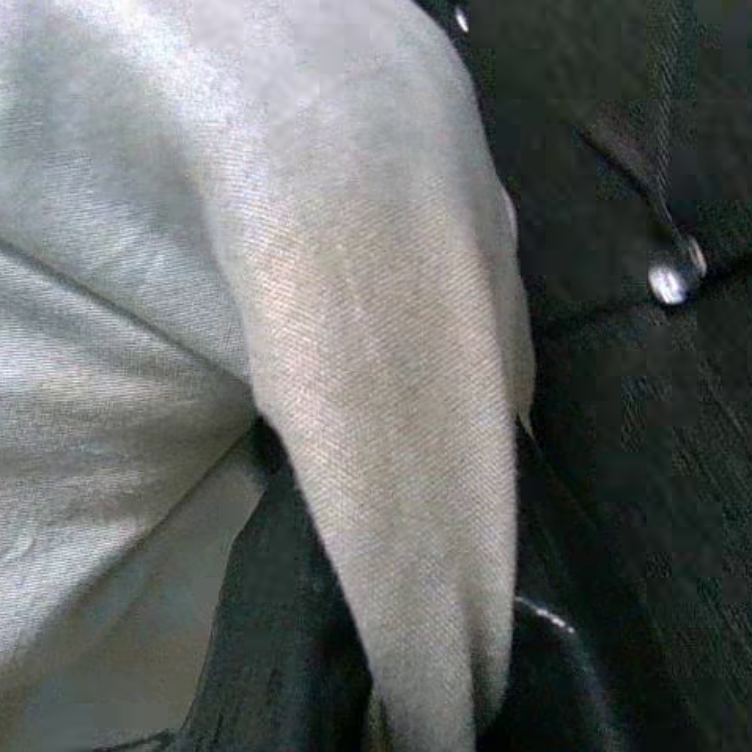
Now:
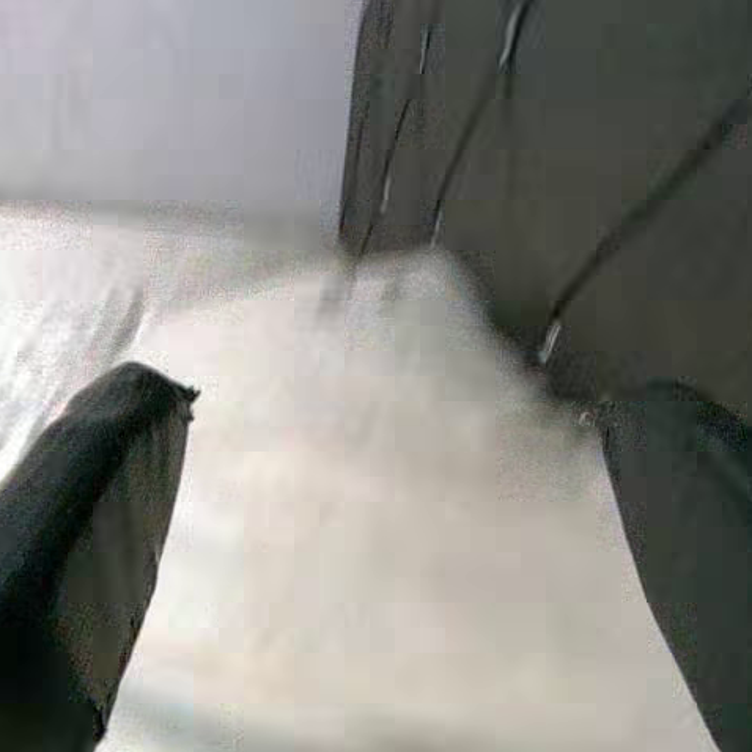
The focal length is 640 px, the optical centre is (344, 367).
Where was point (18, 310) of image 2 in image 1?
out of view
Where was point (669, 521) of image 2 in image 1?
on the gripper
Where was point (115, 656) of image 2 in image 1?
on the gripper
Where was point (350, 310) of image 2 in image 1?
out of view
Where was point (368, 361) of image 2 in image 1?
out of view
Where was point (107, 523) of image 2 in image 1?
on the gripper
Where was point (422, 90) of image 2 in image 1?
out of view
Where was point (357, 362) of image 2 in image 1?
out of view
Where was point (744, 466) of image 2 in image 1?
on the gripper
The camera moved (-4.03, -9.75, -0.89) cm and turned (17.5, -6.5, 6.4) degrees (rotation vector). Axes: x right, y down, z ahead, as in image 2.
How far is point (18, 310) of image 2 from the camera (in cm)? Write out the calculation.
Same point in image 1: out of view, so can't triangulate
Depth ≈ 85.1 cm
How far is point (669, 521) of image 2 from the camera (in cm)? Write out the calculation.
Same point in image 1: it moves with the camera, so can't triangulate
Depth ≈ 8.3 cm
